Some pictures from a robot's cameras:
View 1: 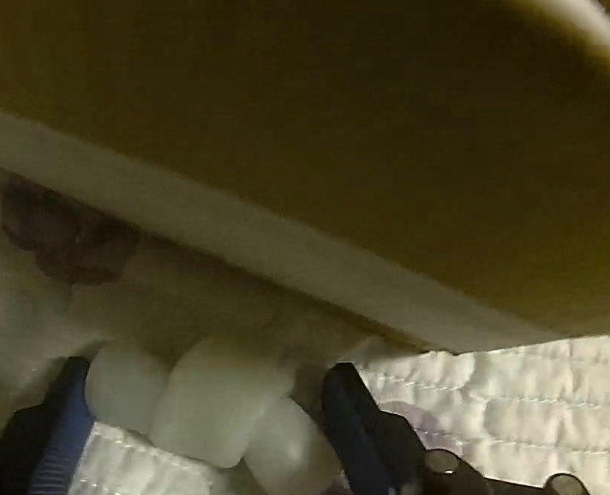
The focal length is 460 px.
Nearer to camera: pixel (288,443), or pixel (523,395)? pixel (288,443)
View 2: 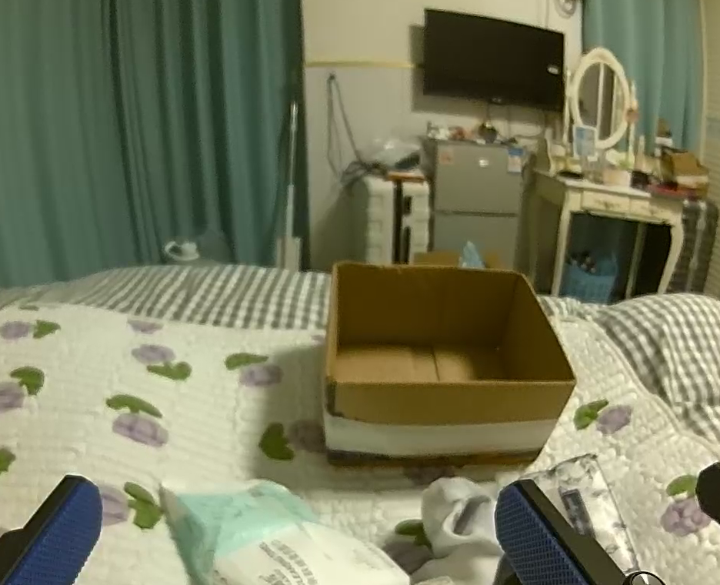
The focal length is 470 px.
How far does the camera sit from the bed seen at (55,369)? approx. 0.381 metres
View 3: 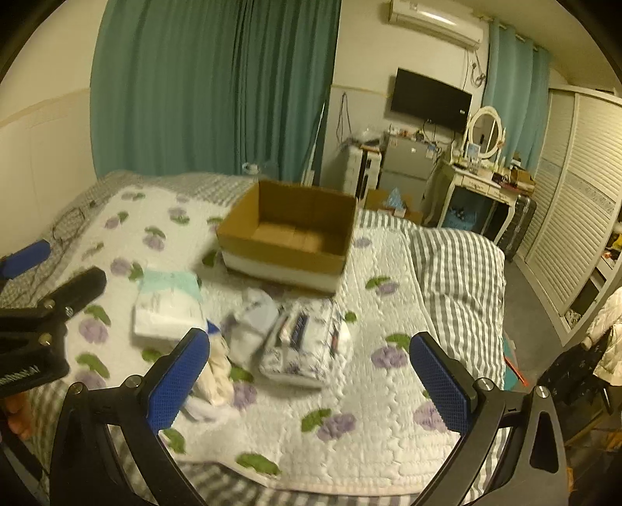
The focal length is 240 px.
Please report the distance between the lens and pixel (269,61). approx. 1.657 metres
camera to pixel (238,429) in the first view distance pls approx. 0.095 metres
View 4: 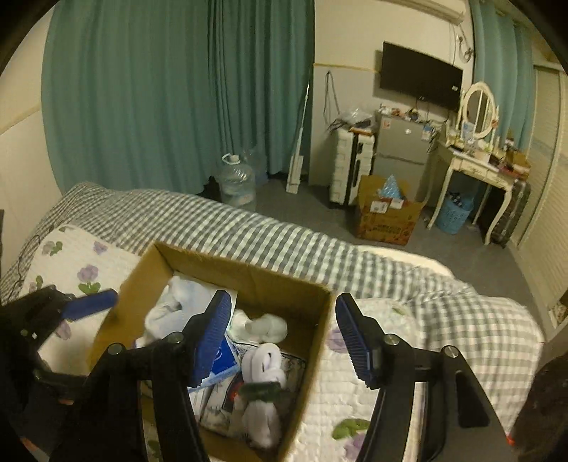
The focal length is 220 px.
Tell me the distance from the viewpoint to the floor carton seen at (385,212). approx. 1.266 metres
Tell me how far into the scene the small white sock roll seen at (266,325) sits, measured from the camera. approx. 0.233 metres
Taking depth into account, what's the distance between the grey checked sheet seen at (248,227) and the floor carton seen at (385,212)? approx. 1.113 metres
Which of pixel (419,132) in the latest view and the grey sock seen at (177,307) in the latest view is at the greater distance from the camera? pixel (419,132) in the latest view
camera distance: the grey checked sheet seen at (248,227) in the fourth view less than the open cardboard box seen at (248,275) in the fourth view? nope
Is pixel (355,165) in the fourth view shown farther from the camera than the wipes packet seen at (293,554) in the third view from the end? yep
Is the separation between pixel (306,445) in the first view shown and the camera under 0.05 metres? nope
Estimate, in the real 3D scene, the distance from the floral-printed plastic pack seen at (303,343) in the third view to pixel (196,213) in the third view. approx. 0.438 metres
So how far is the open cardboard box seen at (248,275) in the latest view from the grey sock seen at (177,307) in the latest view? approx. 0.082 metres
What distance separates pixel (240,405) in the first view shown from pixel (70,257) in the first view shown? approx. 0.062 metres
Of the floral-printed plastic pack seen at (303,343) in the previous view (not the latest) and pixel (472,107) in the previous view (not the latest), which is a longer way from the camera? pixel (472,107) in the previous view (not the latest)
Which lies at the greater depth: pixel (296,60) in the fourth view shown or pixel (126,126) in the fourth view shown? pixel (296,60) in the fourth view shown
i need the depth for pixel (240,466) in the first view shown approx. 0.102 metres
